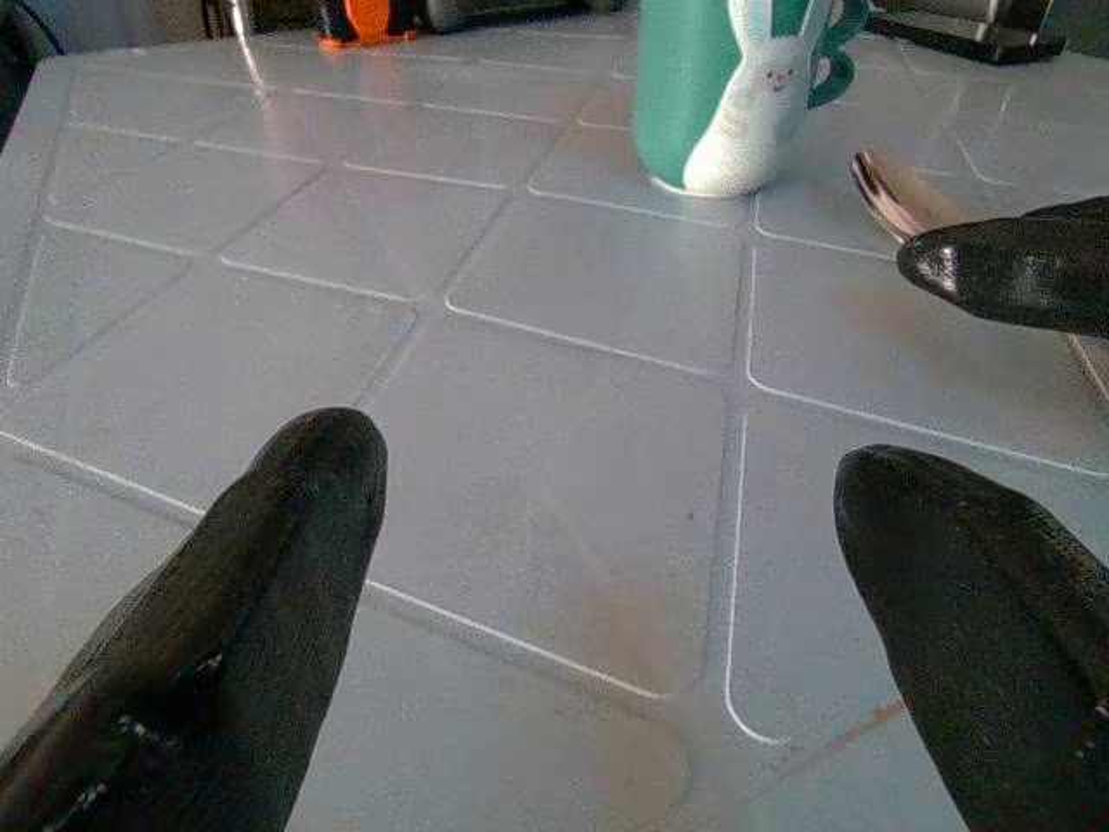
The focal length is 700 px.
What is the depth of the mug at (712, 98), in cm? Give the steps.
Actual size: about 7.5 cm
Endpoints: (635, 98), (813, 98)
Size in the image = 813 - 635 = 178 px
Distance = focal length * actual size / size in the image = 700 * 7.5 / 178 = 29.5 cm
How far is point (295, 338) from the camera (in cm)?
23.2
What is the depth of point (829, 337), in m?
0.232
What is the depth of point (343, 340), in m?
0.230
